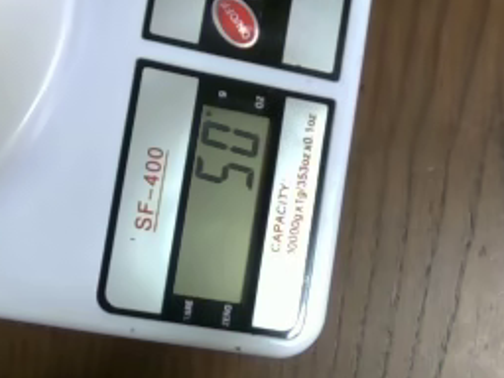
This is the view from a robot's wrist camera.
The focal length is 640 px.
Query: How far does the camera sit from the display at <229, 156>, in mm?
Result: 175 mm
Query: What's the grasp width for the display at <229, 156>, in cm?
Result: 1.9 cm
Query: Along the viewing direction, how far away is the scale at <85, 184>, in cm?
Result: 16.6 cm
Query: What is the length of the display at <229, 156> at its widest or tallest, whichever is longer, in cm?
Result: 5.1 cm
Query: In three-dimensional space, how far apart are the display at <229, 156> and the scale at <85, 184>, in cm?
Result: 3.9 cm
